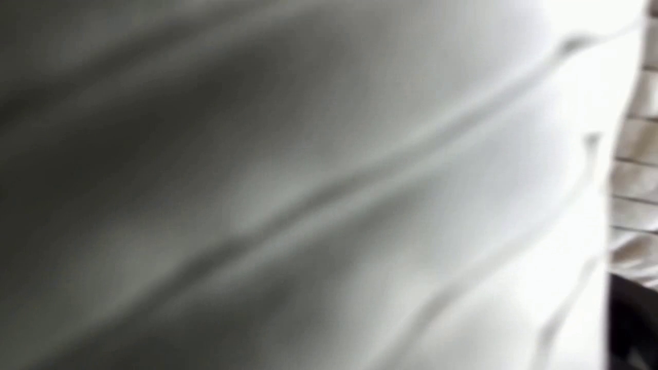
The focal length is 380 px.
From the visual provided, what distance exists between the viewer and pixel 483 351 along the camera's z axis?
0.085 m

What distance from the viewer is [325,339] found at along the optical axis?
0.095 meters

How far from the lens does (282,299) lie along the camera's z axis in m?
0.096

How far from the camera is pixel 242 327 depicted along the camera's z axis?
0.293ft
